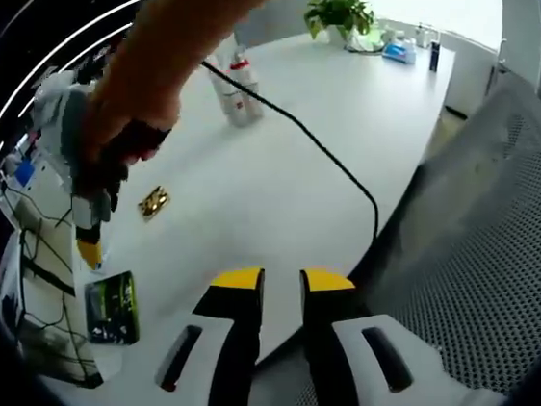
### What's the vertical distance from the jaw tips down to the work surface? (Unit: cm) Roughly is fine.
10

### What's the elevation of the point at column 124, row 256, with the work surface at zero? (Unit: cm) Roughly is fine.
0

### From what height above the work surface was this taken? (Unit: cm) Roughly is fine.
23

